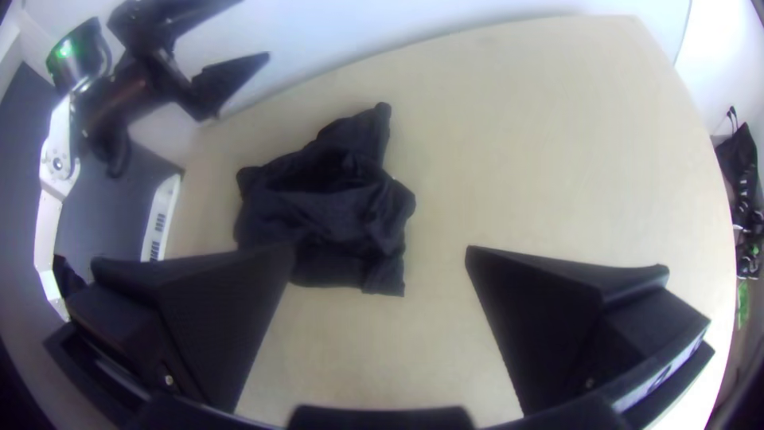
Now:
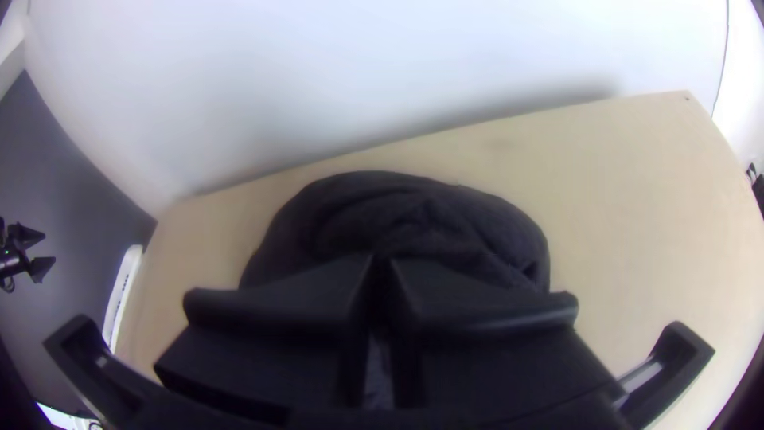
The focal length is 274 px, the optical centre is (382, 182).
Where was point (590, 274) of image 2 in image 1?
[549, 107]
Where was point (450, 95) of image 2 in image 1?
[452, 13]
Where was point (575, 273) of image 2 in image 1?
[539, 107]
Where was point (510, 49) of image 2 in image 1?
out of view
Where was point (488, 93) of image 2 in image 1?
[480, 12]
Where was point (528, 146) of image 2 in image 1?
[507, 42]
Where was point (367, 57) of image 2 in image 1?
out of view
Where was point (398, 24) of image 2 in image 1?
out of view
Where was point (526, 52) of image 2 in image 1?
out of view
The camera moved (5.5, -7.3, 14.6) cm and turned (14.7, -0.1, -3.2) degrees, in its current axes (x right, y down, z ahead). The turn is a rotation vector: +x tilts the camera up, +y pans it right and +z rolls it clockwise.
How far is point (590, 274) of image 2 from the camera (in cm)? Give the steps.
In image 1: (549, 107)
Lens distortion: too large to triangulate
Estimated depth ≈ 15.0 cm
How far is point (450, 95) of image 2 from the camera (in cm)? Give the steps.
In image 1: (452, 13)
Lens distortion: too large to triangulate
Estimated depth ≈ 40.3 cm
